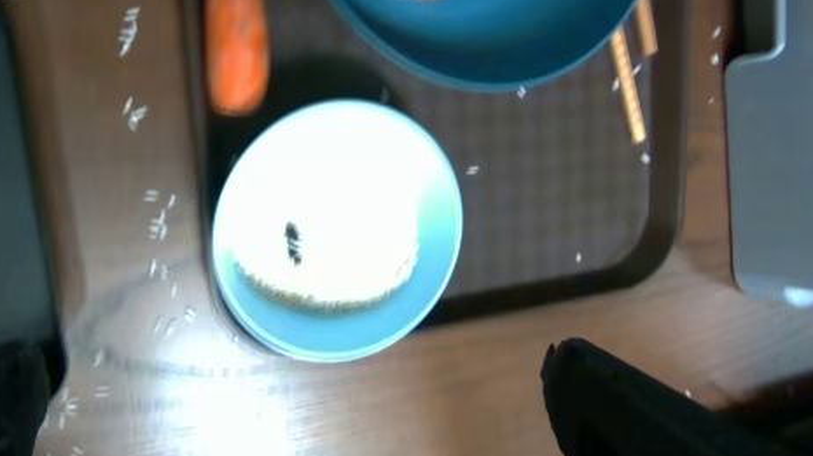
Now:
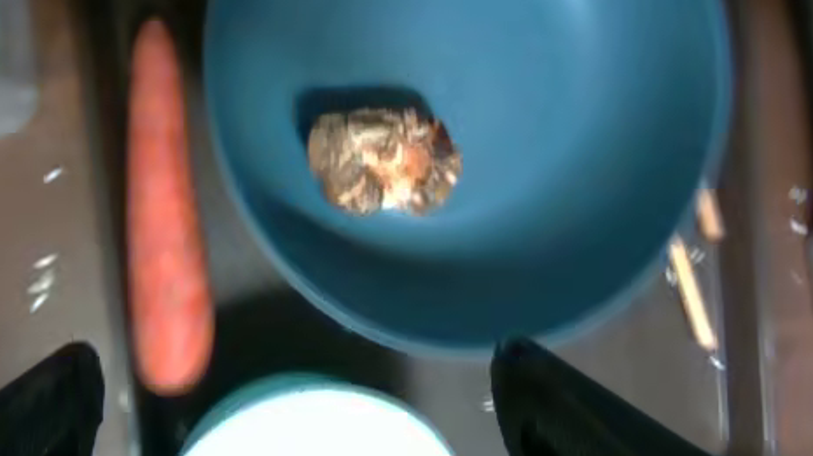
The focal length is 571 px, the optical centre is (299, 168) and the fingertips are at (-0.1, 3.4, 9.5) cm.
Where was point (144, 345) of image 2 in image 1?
[216, 72]
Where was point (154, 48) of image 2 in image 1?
out of view
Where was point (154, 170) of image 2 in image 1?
out of view
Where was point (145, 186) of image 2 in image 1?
out of view
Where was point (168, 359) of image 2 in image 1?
[236, 82]
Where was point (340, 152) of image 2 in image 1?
out of view
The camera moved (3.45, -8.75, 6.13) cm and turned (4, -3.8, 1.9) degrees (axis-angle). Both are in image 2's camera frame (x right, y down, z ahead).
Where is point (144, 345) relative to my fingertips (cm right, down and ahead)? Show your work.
Same point in image 1: (216, 72)
Lens distortion: small
Corrected for the turn = (216, 72) rotated by (-4, 3.8, -1.9) degrees = (253, 115)
Disparity in y = 115 - 345 = -230 px
Pixels from centre = 115 - 168 = -53 px
Depth = (focal length * move down - pixels from centre * move ahead) / disparity = (571 * (-8.75) - (-53) * 6.13) / (-230) = (-4996.25 - (-324.89)) / (-230) = -4671.36 / (-230) = 20.3 cm
Right of the camera = (x - centre x) * depth / focal length = (144 - 299) * 20.3 / 571 = -5.5 cm
Down from the camera = (y - centre y) * depth / focal length = (345 - 168) * 20.3 / 571 = 6.3 cm
Offset = (right, down, depth) - fingertips = (-5.5, 6.3, 20.3) - (-0.1, 3.4, 9.5) = (-5.4, 2.9, 10.8) cm
Between the fingers? no
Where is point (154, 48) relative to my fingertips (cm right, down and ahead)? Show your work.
Same point in image 1: out of view, so can't triangulate
Depth by eye ~ 20.7 cm
Right of the camera = (x - centre x) * depth / focal length = (154 - 299) * 20.7 / 571 = -5.3 cm
Down from the camera = (y - centre y) * depth / focal length = (48 - 168) * 20.7 / 571 = -4.4 cm
Offset = (right, down, depth) - fingertips = (-5.3, -4.4, 20.7) - (-0.1, 3.4, 9.5) = (-5.2, -7.8, 11.2) cm
Between the fingers? no
